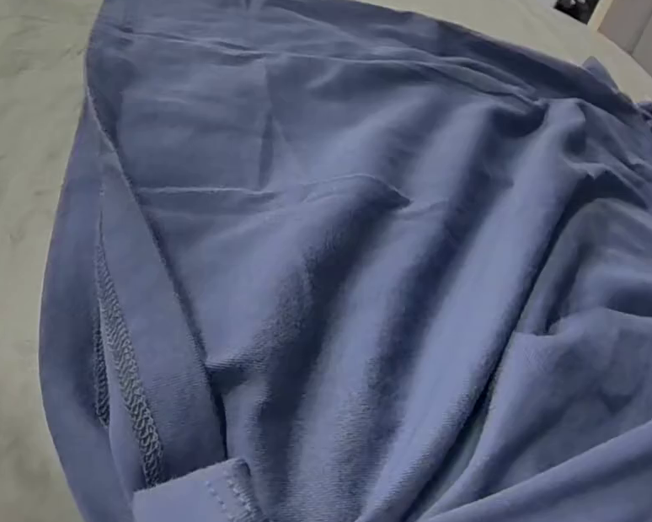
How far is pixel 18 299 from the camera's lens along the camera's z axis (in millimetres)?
127

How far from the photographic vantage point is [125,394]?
109 millimetres

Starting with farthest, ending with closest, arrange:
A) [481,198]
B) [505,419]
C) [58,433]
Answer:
[481,198] → [505,419] → [58,433]

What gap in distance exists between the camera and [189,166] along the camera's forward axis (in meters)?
0.173

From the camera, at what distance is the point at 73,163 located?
0.158 meters

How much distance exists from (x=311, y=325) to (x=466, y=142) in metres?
0.131

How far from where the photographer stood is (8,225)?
14.3 centimetres

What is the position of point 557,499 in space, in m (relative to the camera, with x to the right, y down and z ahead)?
(0.076, 0.069, 0.129)

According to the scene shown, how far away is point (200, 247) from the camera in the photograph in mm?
154

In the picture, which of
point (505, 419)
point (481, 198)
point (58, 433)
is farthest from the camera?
point (481, 198)

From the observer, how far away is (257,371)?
5.05 inches

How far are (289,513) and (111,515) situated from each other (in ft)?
0.147

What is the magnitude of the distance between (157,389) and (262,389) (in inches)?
1.14

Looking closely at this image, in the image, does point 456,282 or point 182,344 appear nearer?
point 182,344

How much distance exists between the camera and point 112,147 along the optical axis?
0.164 metres

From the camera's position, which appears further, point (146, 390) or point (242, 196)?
point (242, 196)

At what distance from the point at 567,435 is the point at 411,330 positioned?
7.0 cm

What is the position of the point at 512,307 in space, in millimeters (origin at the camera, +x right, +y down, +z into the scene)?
(68, 15, 169)

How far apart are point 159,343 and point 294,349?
0.129ft

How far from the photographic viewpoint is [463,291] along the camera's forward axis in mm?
175

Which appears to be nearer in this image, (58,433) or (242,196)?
(58,433)

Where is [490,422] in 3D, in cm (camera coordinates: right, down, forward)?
(5.3, 4.8, 14.1)

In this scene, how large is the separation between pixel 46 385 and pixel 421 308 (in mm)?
121
